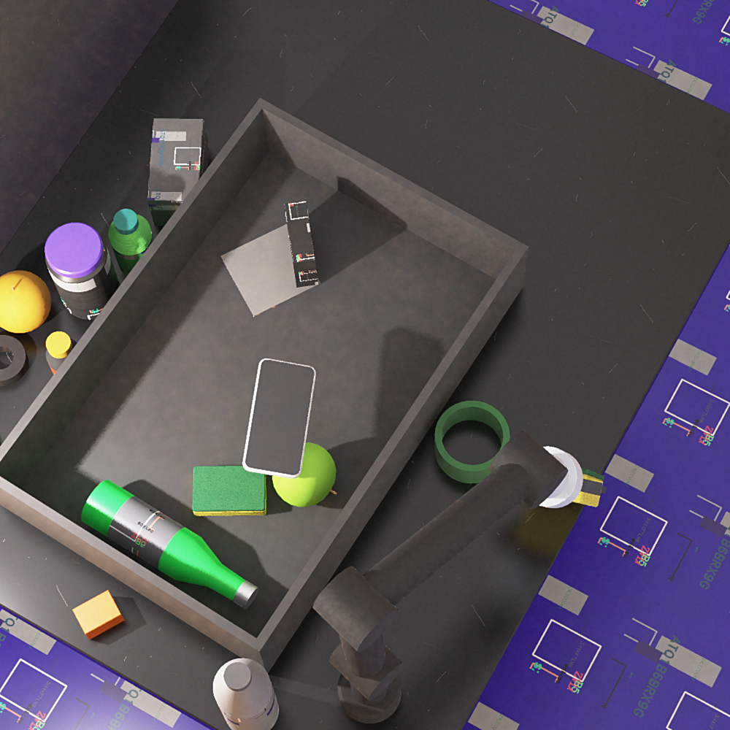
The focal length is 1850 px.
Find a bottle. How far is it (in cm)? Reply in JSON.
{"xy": [129, 238], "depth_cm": 232.7}
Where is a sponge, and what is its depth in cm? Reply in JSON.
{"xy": [228, 491], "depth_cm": 227.6}
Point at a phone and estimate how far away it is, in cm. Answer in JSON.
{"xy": [279, 418], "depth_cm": 223.7}
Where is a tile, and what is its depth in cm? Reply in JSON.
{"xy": [265, 271], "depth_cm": 240.7}
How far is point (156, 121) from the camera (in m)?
2.414
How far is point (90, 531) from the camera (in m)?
2.286
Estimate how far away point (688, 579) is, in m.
3.044
